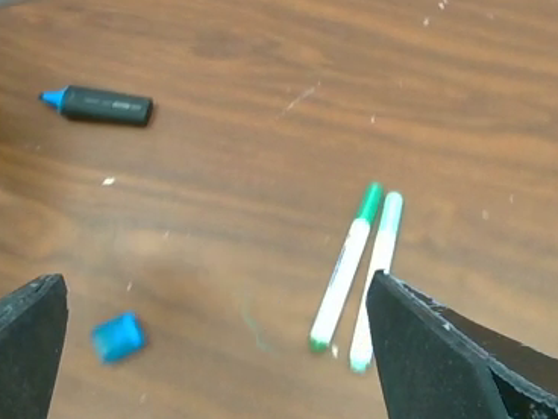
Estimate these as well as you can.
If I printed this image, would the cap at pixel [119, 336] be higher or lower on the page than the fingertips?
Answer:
lower
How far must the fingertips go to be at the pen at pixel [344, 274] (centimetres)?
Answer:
26.9 cm
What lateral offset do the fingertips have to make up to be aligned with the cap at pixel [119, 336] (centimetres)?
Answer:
6.7 cm left
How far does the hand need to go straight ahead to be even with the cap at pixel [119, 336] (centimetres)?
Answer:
11.5 cm
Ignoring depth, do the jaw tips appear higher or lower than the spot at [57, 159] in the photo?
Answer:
lower
